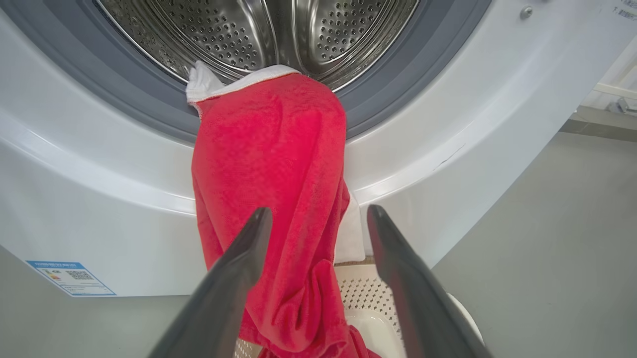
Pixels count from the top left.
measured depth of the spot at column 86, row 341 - 357 millimetres
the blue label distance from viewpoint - 331 millimetres
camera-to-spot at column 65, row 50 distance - 159 millimetres
